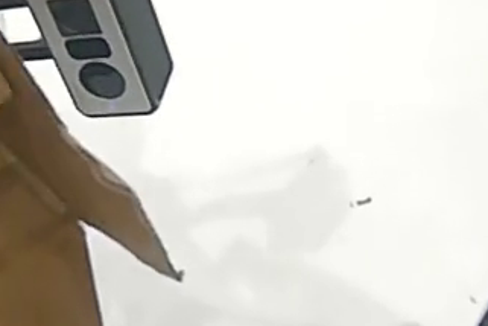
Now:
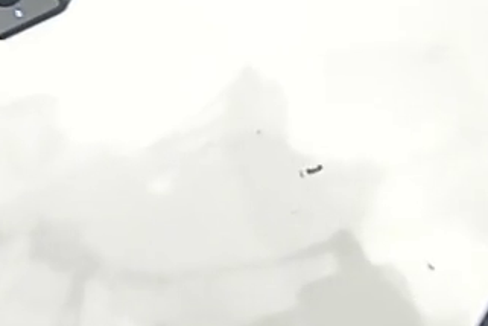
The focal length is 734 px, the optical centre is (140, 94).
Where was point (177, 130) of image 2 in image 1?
[231, 157]
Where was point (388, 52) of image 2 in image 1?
[440, 101]
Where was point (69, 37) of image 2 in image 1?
hidden
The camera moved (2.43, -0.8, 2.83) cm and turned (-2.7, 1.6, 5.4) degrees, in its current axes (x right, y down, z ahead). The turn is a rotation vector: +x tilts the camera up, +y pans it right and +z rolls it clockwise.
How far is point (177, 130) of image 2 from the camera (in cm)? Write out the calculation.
In image 1: (231, 157)
Lens distortion: small
Without the rotation = (231, 157) rotated by (2.7, -1.6, -5.4) degrees = (214, 114)
Parallax in x = 214 - 177 = 37 px
Pixels from centre = 214 - 140 = 74 px
Depth = (focal length × move right - pixels from centre × move ahead) / parallax = (734 × 2.43 - 74 × 2.83) / 37 = (1783.62 - 209.42) / 37 = 1574.2 / 37 = 42.5 cm
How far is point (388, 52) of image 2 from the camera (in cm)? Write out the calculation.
In image 1: (440, 101)
Lens distortion: small
Without the rotation = (440, 101) rotated by (2.7, -1.6, -5.4) degrees = (415, 40)
Parallax in x = 415 - 388 = 27 px
Pixels from centre = 415 - 140 = 275 px
Depth = (focal length × move right - pixels from centre × move ahead) / parallax = (734 × 2.43 - 275 × 2.83) / 27 = (1783.62 - 778.25) / 27 = 1005.37 / 27 = 37.2 cm
